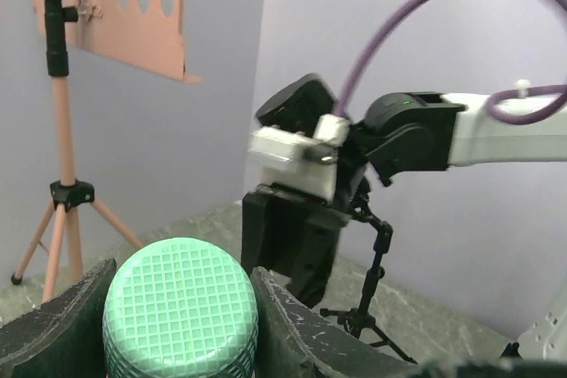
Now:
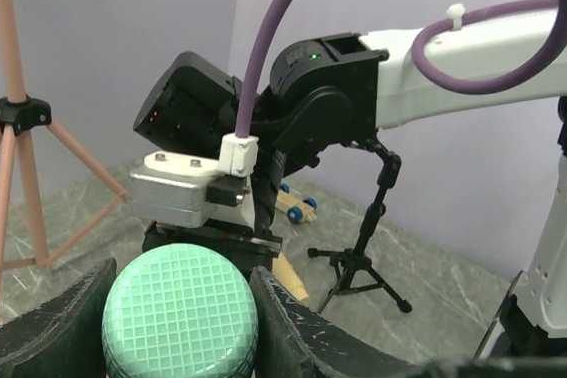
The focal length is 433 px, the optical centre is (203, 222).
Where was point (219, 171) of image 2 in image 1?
moved
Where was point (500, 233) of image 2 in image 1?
[505, 295]
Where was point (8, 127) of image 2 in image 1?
[60, 205]
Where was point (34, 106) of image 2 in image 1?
[81, 188]
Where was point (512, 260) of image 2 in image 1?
[519, 321]
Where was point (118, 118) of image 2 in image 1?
[149, 192]
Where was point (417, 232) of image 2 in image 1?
[427, 294]
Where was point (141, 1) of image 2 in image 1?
[170, 95]
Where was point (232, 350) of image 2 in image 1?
moved
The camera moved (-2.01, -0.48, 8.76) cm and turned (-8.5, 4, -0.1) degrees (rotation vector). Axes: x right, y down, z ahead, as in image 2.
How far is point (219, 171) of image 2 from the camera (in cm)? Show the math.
Same point in image 1: it moved, so can't triangulate
Estimated depth: about 22.3 cm
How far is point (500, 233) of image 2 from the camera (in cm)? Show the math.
Same point in image 1: (505, 295)
Lens distortion: small
With the camera's turn undone = (505, 295) rotated by (8.5, -4, 0.1) degrees = (458, 229)
Disparity in x = 458 - 500 = -42 px
Pixels from centre = 458 - 203 = 255 px
Depth = (focal length * move right - pixels from centre * move ahead) / disparity = (433 * (-2.01) - 255 * 8.76) / (-42) = (-870.33 - 2233.8) / (-42) = -3104.13 / (-42) = 73.9 cm
